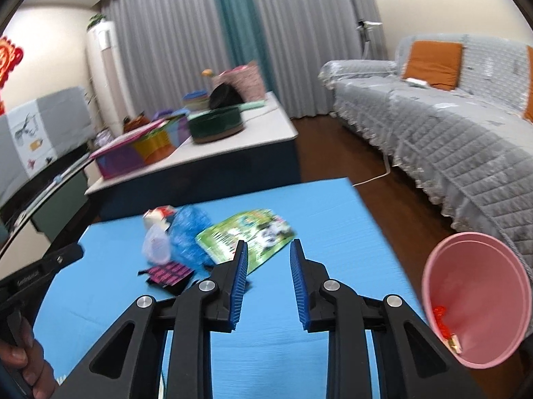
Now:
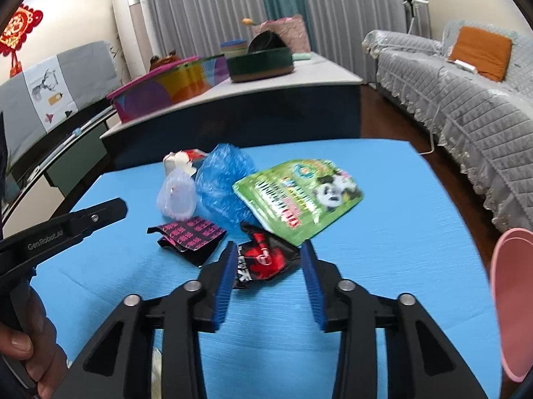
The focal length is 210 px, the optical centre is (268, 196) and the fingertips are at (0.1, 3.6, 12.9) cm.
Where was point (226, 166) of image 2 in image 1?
[190, 222]
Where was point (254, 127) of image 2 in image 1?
[213, 184]
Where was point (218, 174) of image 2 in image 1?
[185, 229]
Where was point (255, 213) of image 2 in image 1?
[212, 256]
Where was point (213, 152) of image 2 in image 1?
[180, 211]
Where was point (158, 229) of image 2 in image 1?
[145, 272]
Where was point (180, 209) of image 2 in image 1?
[160, 257]
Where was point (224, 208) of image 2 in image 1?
[190, 254]
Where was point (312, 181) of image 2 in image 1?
[254, 228]
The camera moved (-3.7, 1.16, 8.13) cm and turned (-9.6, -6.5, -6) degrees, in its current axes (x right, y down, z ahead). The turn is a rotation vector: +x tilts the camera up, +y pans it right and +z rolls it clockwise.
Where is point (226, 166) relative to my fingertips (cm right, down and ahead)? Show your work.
Match in image 1: (190, 222)
Lens distortion: too large to triangulate
Depth by eye ~ 23.1 cm
Right of the camera = (x - centre x) * depth / focal length = (226 - 268) * 23.1 / 210 = -4.6 cm
Down from the camera = (y - centre y) * depth / focal length = (166 - 196) * 23.1 / 210 = -3.3 cm
Offset = (right, down, depth) - fingertips = (-4.6, -3.3, 23.1) - (0.1, 3.6, 12.9) = (-4.7, -6.9, 10.2) cm
Would the fingertips close on that exact spot? no
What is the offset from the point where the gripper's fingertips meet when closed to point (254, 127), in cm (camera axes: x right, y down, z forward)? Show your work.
Match in image 1: (213, 184)
Lens distortion: too large to triangulate
Depth by eye ~ 34.0 cm
Right of the camera ~ -2.3 cm
Down from the camera ~ -11.6 cm
Offset = (right, down, depth) - fingertips = (-2.3, -11.6, 34.0) - (0.1, 3.6, 12.9) = (-2.4, -15.2, 21.1) cm
Would the fingertips close on that exact spot? no
